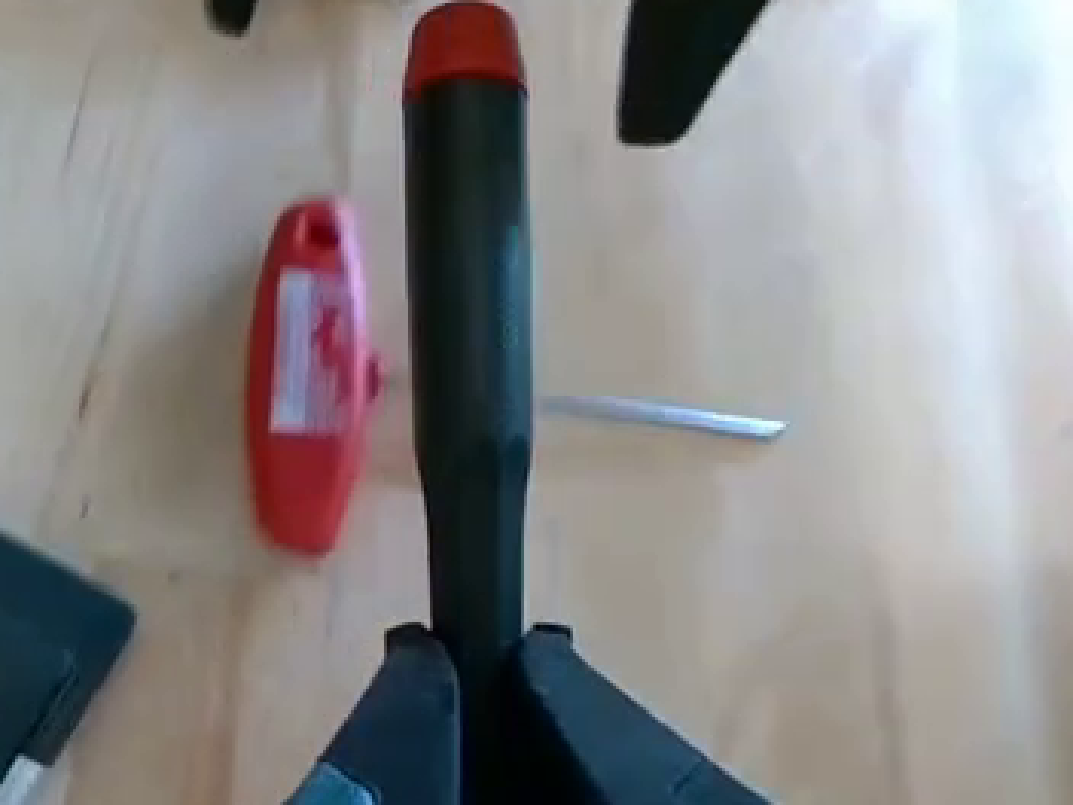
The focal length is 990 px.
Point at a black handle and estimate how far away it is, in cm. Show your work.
Position in the image: (464, 611)
Endpoints: (427, 513), (524, 511)
Size in the image = √((524 − 427)² + (513 − 511)²) = 97 px
Actual size ≈ 1.0 cm
Depth = focal length × actual size / size in the image = 990 × 1.0 / 97 = 10.2 cm
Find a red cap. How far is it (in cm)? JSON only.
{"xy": [464, 47], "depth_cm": 10.8}
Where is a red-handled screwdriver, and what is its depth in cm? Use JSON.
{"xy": [306, 370], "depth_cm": 19.7}
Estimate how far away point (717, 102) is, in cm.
26.1
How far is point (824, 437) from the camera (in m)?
0.240
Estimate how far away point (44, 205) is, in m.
0.209
